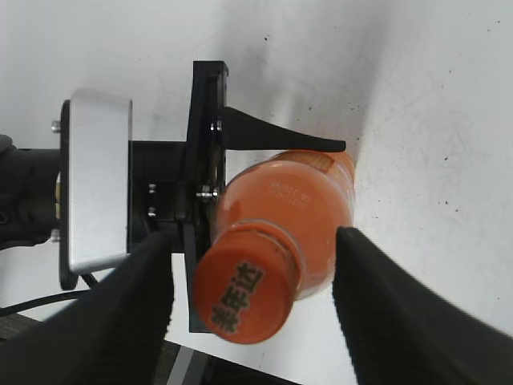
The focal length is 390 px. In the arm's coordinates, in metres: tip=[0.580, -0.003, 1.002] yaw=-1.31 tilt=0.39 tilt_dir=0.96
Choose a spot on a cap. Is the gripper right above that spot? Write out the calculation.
Cap: at (247, 293)
Spot straight below the gripper: (254, 260)
Error right in the image ~ 0.002 m
Error up in the image ~ -0.003 m
Image right, in the arm's axes = (cos(yaw), sin(yaw)) = (cos(-1.31), sin(-1.31)) = (0.258, -0.966)
Image up, in the arm's axes = (-sin(yaw), cos(yaw)) = (0.966, 0.258)
Move = error right * image right + error up * image up = 0.002 * (0.258, -0.966) + (-0.003) * (0.966, 0.258) = (-0.002, -0.003) m
New position = tip + move = (0.580, -0.003) + (-0.002, -0.003) = (0.578, -0.006) m
Distance to move = sqrt((-0.002)**2 + (-0.003)**2) = 0.004 m
Lined up (within 0.02 m)? 0.004 < 0.02, so yes
